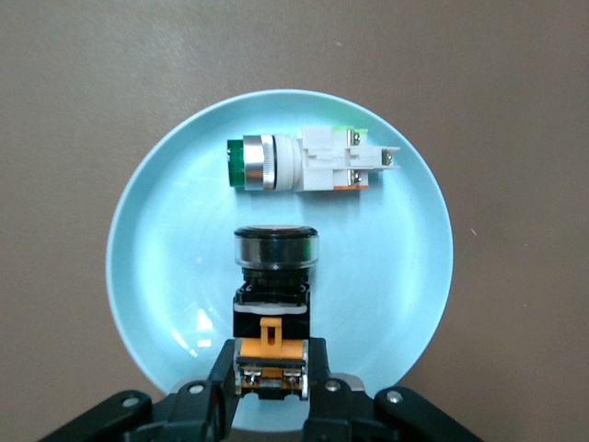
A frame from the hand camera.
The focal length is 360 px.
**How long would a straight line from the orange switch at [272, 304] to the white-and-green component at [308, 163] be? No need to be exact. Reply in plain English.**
roughly 0.07 m

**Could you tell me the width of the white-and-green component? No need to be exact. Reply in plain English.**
Looks like 0.03 m.

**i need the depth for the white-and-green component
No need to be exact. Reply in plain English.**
The camera is 0.17 m from the white-and-green component.

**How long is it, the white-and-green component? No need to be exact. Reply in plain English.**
It's about 0.08 m long.

